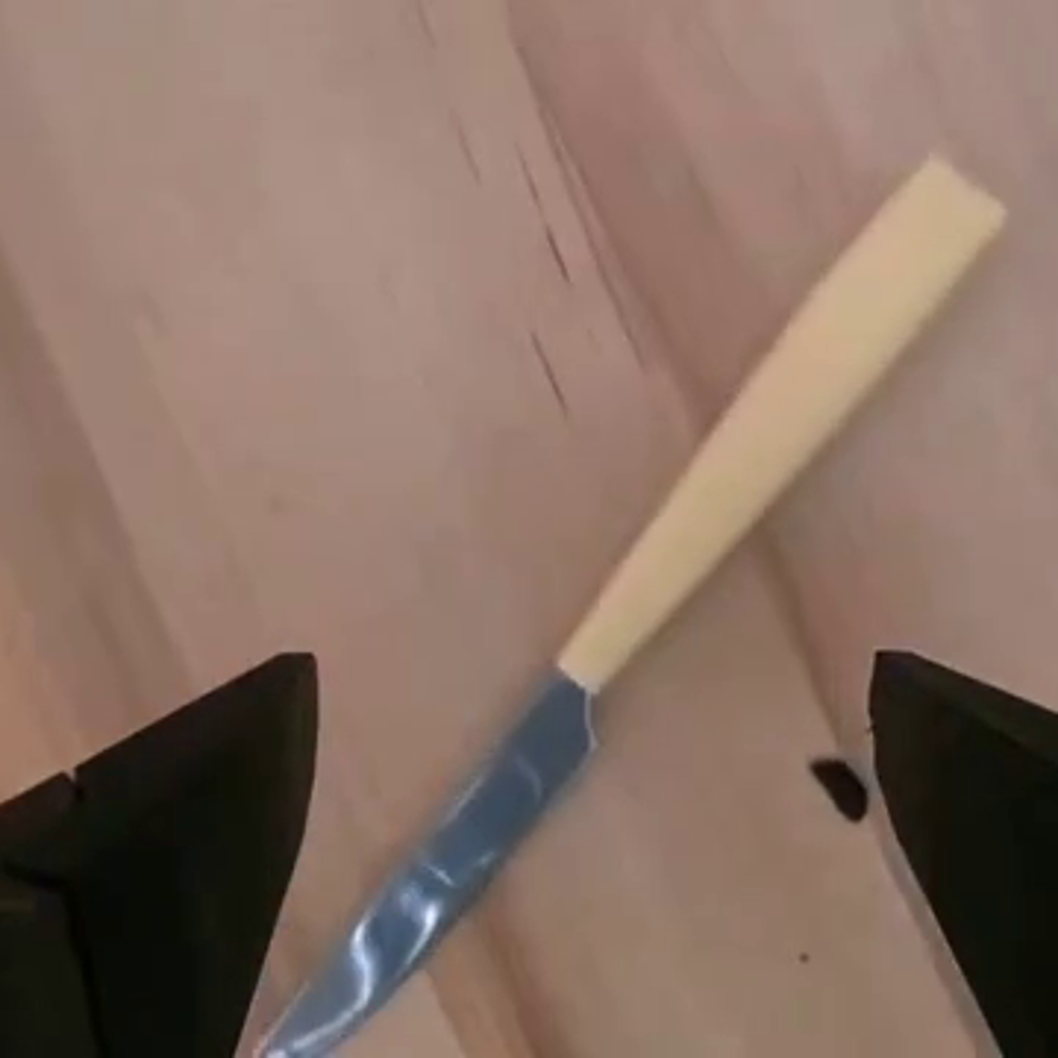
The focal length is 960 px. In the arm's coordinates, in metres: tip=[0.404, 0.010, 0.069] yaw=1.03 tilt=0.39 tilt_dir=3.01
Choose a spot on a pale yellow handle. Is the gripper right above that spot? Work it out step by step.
Pale yellow handle: pixel (868, 307)
Going straight down, the gripper lands at: (628, 644)
Error right in the image ≈ 0.043 m
Error up in the image ≈ 0.059 m
Image right, in the arm's axes = (cos(yaw), sin(yaw)) = (cos(1.03), sin(1.03)) = (0.515, 0.857)
Image up, in the arm's axes = (-sin(yaw), cos(yaw)) = (-0.857, 0.515)
Move = error right * image right + error up * image up = 0.043 * (0.515, 0.857) + 0.059 * (-0.857, 0.515) = (-0.028, 0.067) m
Goal = tip + move = (0.404, 0.010) + (-0.028, 0.067) = (0.376, 0.077) m
Distance to move = sqrt((-0.028)^2 + 0.067^2) = 0.073 m
Lined up (within 0.02 m)? 0.073 >= 0.02, so no
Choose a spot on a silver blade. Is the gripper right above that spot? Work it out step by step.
Silver blade: pixel (542, 753)
Going straight down, the gripper lands at: (628, 644)
Error right in the image ≈ -0.017 m
Error up in the image ≈ -0.022 m
Image right, in the arm's axes = (cos(yaw), sin(yaw)) = (cos(1.03), sin(1.03)) = (0.515, 0.857)
Image up, in the arm's axes = (-sin(yaw), cos(yaw)) = (-0.857, 0.515)
Move = error right * image right + error up * image up = -0.017 * (0.515, 0.857) + (-0.022) * (-0.857, 0.515) = (0.010, -0.026) m
Goal = tip + move = (0.404, 0.010) + (0.010, -0.026) = (0.414, -0.016) m
Distance to move = sqrt(0.010^2 + (-0.026)^2) = 0.028 m
Lined up (within 0.02 m)? 0.028 >= 0.02, so no
